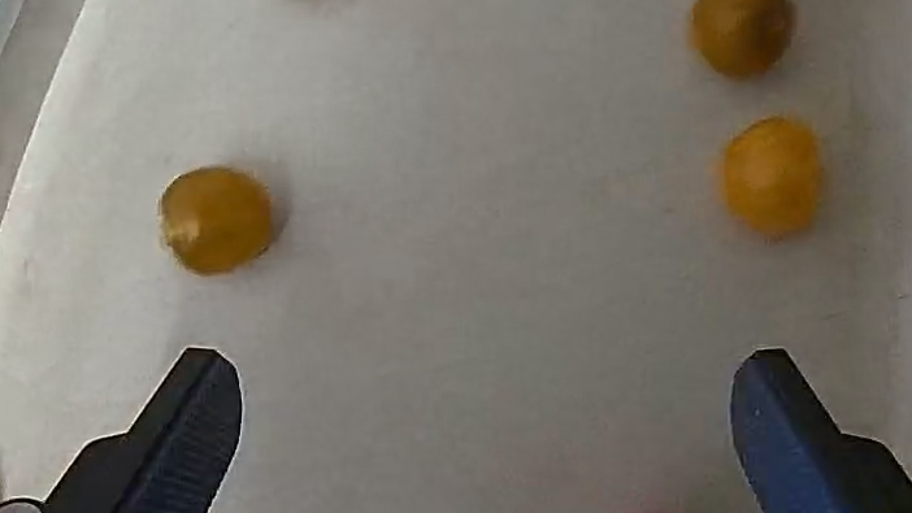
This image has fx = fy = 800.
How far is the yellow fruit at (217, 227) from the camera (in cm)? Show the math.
True size ≈ 2.0 cm
Opposite edges: (210, 168), (223, 271)
Size in the image = √((223 - 210)² + (271 - 168)²) = 104 px
Depth = focal length · true size / size in the image = 800 · 2.0 / 104 = 15.4 cm
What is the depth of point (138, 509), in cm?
7.5
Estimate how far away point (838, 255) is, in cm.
15.2
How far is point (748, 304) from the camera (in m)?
0.150
